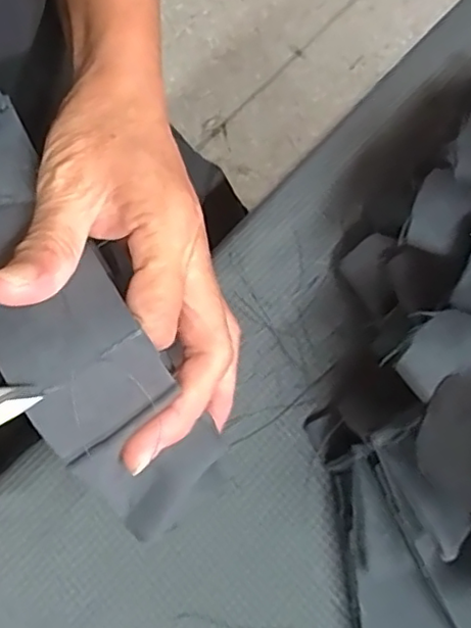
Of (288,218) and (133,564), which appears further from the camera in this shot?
(288,218)

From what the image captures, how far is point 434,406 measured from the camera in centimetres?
24.8

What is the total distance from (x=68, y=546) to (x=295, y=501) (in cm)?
10.4

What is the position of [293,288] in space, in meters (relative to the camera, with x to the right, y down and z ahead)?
(0.030, -0.015, 0.341)

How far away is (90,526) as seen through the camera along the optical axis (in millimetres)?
297

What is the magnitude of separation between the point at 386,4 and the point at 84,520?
5.103 ft

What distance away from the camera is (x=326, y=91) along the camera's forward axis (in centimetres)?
136.5

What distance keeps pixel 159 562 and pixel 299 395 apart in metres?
0.098

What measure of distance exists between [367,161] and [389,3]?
54.62 inches

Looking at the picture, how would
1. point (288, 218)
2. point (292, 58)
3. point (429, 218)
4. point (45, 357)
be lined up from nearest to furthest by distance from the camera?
point (45, 357) → point (429, 218) → point (288, 218) → point (292, 58)

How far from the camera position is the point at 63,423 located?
0.205 metres

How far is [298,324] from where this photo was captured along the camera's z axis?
338 mm

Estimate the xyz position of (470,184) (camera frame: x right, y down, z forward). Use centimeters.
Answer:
(9.4, -5.3, 26.4)

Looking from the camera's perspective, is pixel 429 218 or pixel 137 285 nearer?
pixel 137 285

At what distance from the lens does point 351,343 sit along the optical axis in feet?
1.082

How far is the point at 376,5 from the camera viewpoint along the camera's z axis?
1513 millimetres

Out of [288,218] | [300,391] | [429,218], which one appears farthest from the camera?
[288,218]

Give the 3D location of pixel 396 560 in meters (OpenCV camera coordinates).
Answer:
(0.064, 0.097, 0.284)

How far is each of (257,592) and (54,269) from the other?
0.180m

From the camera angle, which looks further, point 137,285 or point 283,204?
point 283,204

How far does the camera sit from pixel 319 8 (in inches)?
59.02

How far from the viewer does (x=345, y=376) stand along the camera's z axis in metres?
0.324
